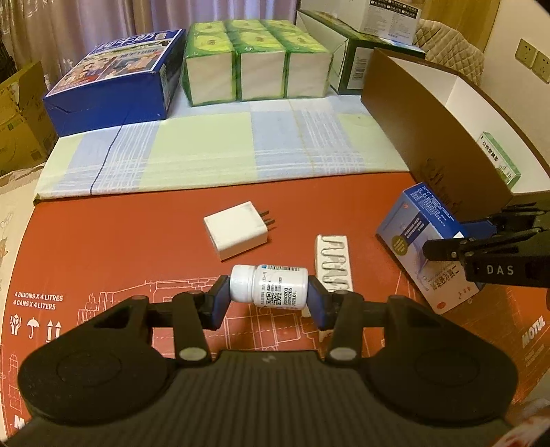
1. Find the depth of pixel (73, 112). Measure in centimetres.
31.4 centimetres
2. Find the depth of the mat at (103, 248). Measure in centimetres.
24.2 centimetres
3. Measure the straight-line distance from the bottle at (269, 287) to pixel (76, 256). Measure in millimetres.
238 millimetres
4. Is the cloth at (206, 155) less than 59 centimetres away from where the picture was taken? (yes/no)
yes
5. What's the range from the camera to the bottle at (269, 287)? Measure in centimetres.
14.1 centimetres
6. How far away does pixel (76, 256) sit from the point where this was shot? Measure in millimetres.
231 millimetres
